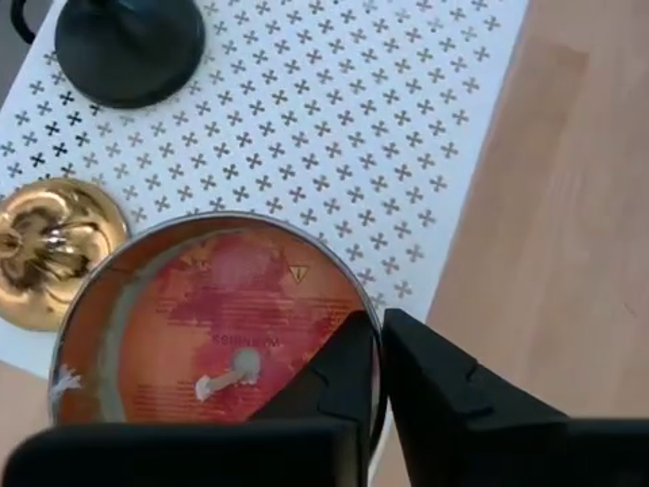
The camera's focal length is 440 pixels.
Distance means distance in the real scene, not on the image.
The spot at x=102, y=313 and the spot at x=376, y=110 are 0.140 meters apart.
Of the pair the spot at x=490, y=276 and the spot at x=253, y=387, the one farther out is the spot at x=490, y=276.
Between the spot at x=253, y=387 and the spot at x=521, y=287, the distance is 0.263 meters.
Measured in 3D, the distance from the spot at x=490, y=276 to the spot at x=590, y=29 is 0.215 meters.
